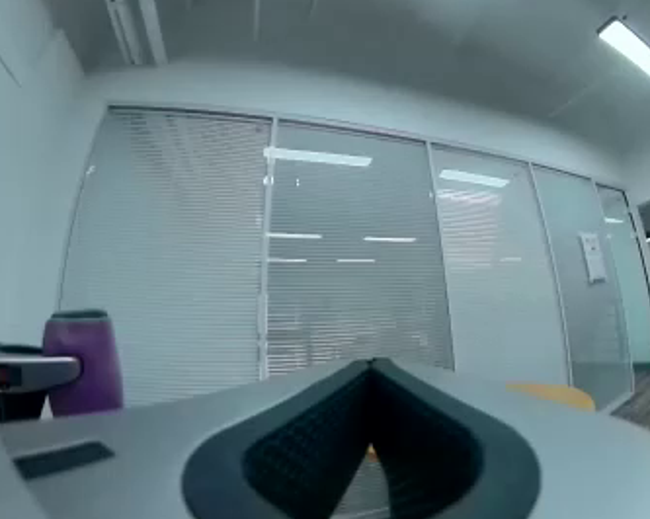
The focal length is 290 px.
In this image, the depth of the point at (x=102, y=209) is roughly 1.50 m.
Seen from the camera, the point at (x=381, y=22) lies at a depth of 2.14 m.
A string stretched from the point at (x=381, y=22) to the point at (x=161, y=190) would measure 2.33 m.
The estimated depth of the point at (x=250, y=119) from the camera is 1.77 m.
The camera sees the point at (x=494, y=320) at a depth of 1.81 m.
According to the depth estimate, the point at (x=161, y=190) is 1.58 m from the camera.
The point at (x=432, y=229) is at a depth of 1.86 m.
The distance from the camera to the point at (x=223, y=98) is 1.75 m.
